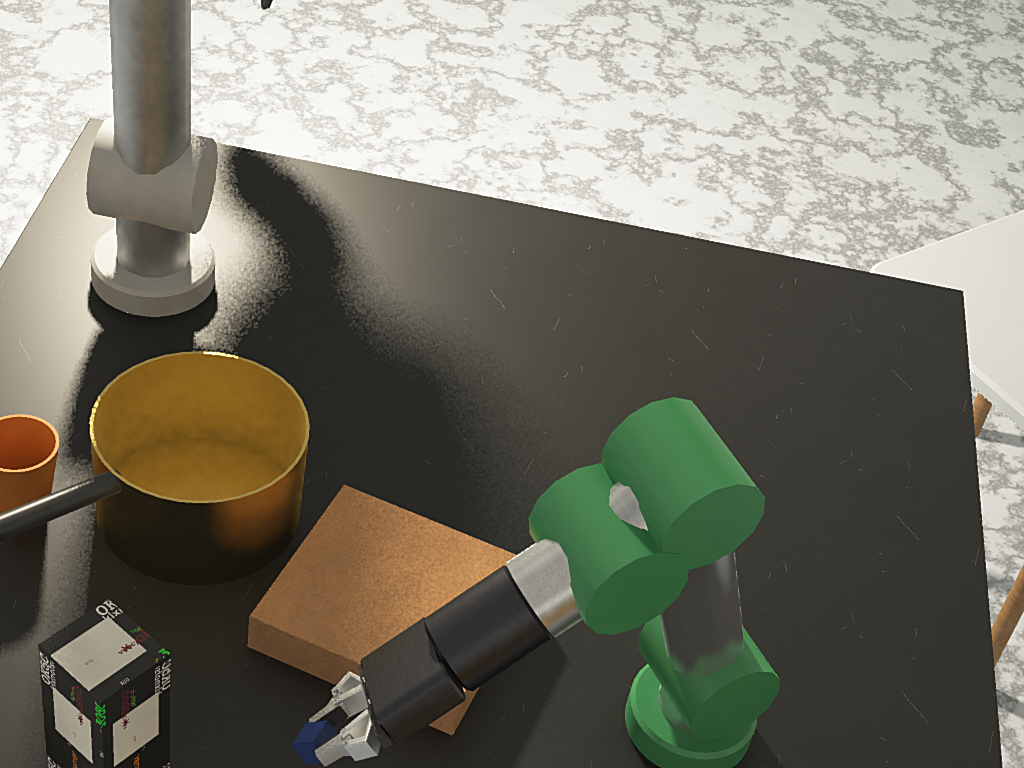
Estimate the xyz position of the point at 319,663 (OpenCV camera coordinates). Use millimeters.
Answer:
(-171, 248, 1534)

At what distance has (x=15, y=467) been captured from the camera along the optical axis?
1.656 metres

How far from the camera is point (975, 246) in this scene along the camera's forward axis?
2423 millimetres

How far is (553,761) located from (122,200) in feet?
2.393

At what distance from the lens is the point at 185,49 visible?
169.1cm

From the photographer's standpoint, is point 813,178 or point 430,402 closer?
point 430,402

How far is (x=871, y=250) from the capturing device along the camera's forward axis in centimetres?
316.8

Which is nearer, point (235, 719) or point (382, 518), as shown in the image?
point (235, 719)

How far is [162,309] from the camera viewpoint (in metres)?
1.860

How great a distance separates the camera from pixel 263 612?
153.7cm

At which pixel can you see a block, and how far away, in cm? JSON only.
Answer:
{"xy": [312, 740], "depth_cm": 129.7}

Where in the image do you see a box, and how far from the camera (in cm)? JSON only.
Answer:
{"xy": [366, 587], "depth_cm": 157.5}

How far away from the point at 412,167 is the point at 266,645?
68.20 inches

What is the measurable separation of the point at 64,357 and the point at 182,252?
0.171 m

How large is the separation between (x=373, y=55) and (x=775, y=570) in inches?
77.46

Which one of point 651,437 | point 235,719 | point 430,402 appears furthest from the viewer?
point 430,402

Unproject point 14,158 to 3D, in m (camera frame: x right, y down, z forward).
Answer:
(-0.868, -0.394, 3.021)

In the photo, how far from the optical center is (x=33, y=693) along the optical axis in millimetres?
1494

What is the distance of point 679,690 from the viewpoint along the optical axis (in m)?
1.469
